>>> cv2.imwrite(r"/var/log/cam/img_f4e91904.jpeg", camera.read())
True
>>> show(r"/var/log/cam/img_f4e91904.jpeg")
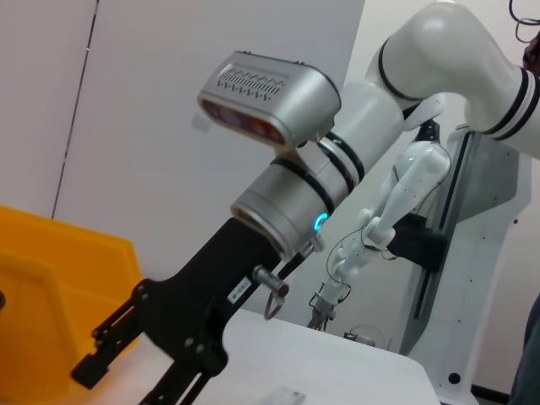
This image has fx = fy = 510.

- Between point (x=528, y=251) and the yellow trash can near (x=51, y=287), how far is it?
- 260.4 centimetres
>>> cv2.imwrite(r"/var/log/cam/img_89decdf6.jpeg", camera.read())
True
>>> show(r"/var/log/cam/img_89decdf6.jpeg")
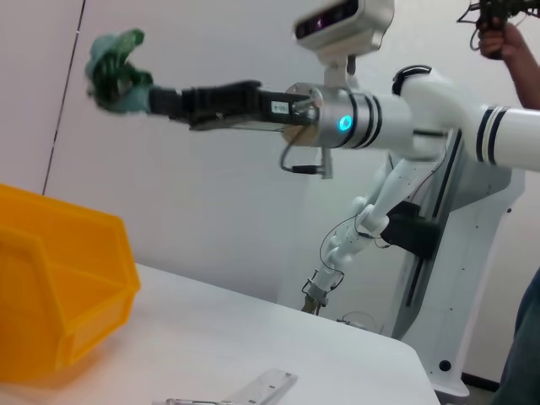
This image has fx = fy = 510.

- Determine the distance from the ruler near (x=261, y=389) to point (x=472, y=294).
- 162.5 centimetres
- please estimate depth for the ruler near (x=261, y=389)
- 47.6 centimetres
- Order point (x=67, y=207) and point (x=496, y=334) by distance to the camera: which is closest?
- point (x=67, y=207)
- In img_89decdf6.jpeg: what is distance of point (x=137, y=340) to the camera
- 52.2 centimetres
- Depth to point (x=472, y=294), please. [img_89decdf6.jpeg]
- 190.0 centimetres
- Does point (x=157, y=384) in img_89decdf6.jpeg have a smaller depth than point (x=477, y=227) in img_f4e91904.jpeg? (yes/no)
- yes
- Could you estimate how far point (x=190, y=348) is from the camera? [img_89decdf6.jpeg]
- 53.7 centimetres
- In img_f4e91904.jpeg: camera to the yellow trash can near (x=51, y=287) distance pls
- 37.6 centimetres
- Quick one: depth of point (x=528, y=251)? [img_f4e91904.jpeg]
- 253.6 centimetres
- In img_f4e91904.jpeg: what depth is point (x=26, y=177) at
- 73.7 centimetres
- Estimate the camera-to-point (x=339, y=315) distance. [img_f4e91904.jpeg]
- 235.9 centimetres
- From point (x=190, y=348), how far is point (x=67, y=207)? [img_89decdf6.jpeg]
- 18.8 centimetres
